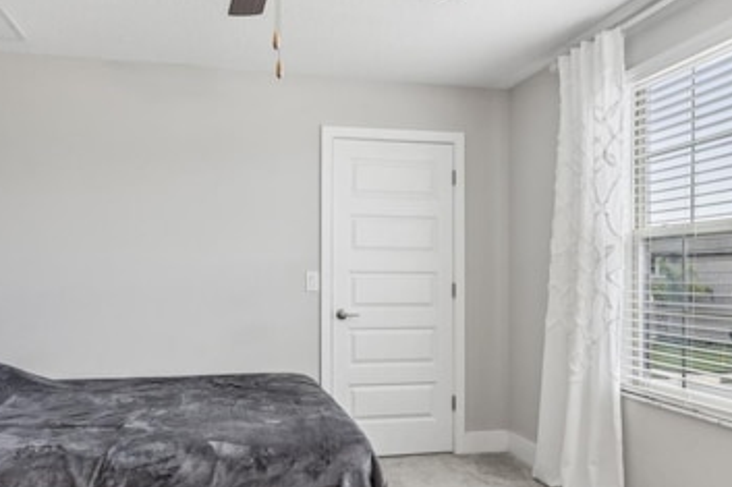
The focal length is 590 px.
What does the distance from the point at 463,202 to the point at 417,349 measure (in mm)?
1064

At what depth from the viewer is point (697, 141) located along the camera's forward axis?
268cm

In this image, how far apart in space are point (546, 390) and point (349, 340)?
4.11 ft

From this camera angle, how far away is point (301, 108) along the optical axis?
3.86m

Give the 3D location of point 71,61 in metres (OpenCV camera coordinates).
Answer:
(-1.78, -1.10, 3.47)

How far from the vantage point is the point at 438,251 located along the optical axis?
4.06m

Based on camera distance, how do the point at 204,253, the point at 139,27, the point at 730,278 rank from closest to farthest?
the point at 730,278, the point at 139,27, the point at 204,253

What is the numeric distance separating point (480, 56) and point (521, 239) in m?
1.23

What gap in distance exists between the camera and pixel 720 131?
2576 millimetres

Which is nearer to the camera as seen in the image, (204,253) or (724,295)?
(724,295)

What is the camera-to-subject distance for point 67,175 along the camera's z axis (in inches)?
135

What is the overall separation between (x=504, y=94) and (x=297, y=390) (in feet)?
8.44

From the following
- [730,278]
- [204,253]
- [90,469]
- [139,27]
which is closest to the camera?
[90,469]

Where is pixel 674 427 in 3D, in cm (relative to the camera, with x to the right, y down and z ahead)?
(139, 84, 270)

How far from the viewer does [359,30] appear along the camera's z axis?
3.14m

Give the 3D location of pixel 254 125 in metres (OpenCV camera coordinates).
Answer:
(-0.73, -0.76, 3.77)

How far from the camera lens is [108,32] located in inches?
123

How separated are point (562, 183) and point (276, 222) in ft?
5.72

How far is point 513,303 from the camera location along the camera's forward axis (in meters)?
4.12

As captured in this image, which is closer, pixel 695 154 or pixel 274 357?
pixel 695 154

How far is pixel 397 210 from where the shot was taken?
4.00 m

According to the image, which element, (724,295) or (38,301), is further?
(38,301)

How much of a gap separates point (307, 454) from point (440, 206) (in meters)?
2.31
